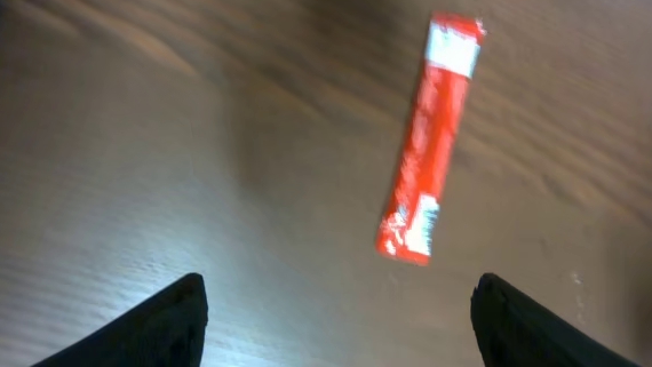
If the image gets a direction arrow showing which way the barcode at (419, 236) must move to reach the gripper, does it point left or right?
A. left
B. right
A. left
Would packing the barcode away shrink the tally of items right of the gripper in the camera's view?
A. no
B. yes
B. yes
